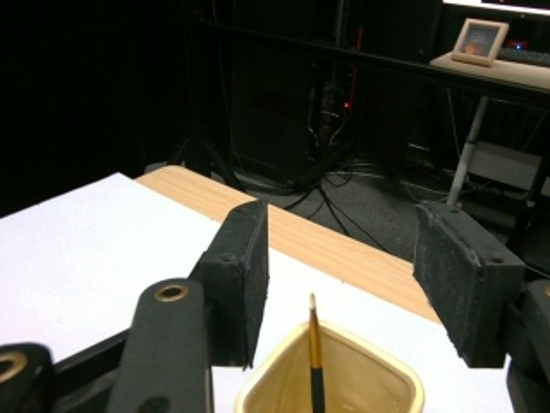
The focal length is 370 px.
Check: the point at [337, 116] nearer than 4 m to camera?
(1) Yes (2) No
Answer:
1
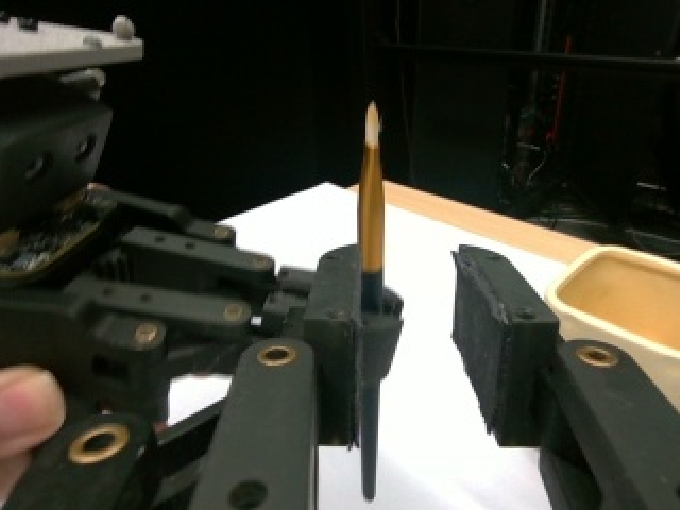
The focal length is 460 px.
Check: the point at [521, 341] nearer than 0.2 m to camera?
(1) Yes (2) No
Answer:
1
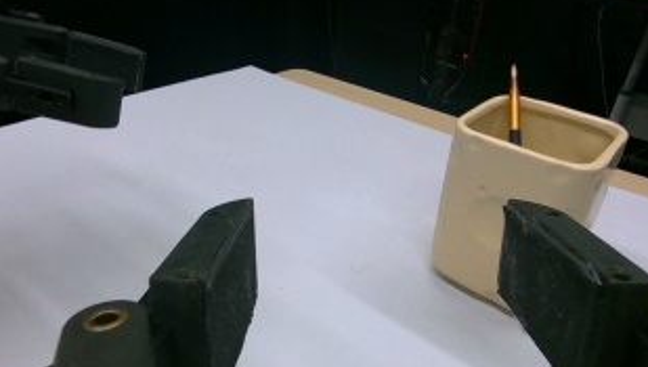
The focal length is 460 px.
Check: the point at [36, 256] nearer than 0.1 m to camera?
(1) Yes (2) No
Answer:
2
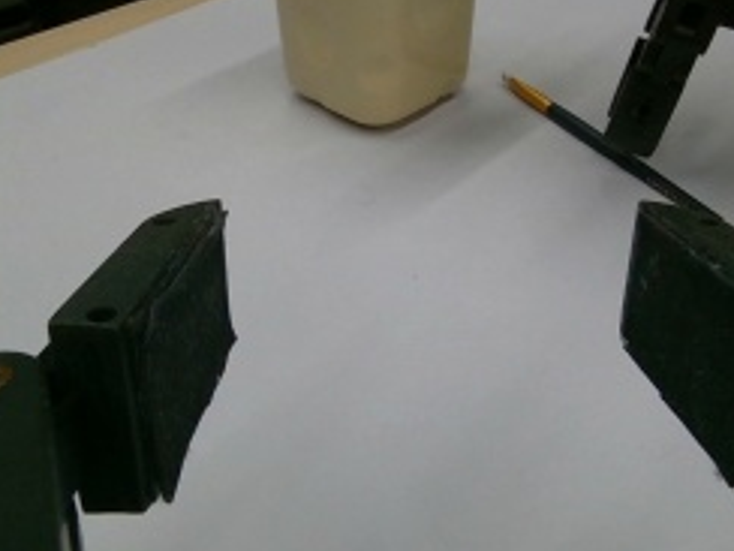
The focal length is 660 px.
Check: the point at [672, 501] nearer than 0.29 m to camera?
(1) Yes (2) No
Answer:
1
